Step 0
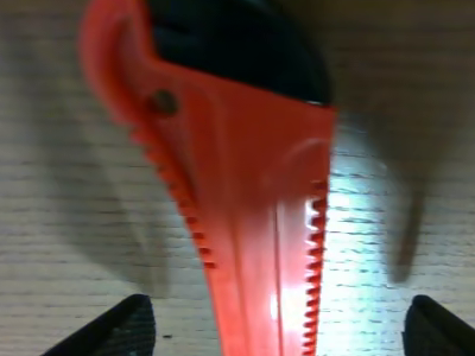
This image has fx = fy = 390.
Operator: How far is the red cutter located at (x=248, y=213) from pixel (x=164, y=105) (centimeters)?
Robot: From the red cutter located at (x=248, y=213) to pixel (x=164, y=105) it is 2.3 centimeters.
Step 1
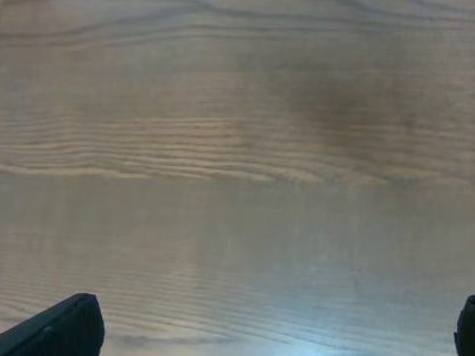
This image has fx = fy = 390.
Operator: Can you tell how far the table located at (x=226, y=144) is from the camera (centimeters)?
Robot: From where the picture was taken, the table located at (x=226, y=144) is about 48.9 centimeters away.
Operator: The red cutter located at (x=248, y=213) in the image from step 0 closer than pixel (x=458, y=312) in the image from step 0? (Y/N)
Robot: Y
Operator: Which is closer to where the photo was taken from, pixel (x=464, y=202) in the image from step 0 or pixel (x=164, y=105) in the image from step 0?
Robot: Between pixel (x=464, y=202) in the image from step 0 and pixel (x=164, y=105) in the image from step 0, the one that comes first in depth is pixel (x=164, y=105) in the image from step 0.
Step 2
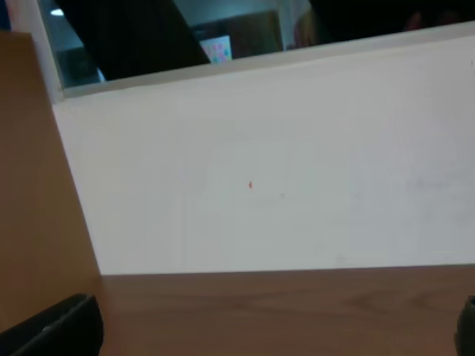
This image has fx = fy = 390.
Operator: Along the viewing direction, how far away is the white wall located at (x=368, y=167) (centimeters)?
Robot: The white wall located at (x=368, y=167) has a depth from the camera of 61.1 centimeters.
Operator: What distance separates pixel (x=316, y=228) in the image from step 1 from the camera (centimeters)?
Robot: From the lens, pixel (x=316, y=228) in the image from step 1 is about 43.4 centimeters away.
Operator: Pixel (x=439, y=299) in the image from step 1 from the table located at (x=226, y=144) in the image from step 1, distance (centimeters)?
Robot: Pixel (x=439, y=299) in the image from step 1 and the table located at (x=226, y=144) in the image from step 1 are 30.1 centimeters apart.
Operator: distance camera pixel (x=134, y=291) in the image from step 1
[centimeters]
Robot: The distance from the camera to pixel (x=134, y=291) in the image from step 1 is 47.8 centimeters.
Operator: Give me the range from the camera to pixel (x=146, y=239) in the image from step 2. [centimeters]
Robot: The camera is separated from pixel (x=146, y=239) in the image from step 2 by 77.6 centimeters.
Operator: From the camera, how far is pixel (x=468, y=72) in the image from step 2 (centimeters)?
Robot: In camera coordinates, pixel (x=468, y=72) in the image from step 2 has a depth of 53.2 centimeters.
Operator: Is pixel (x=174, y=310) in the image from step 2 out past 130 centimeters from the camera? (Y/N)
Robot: N
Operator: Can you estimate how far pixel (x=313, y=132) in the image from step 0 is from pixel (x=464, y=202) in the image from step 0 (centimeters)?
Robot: distance from pixel (x=464, y=202) in the image from step 0 to pixel (x=313, y=132) in the image from step 0 is roughly 4.8 centimeters
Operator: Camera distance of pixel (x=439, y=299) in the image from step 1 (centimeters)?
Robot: Measured from the camera, pixel (x=439, y=299) in the image from step 1 is 38.1 centimeters away.
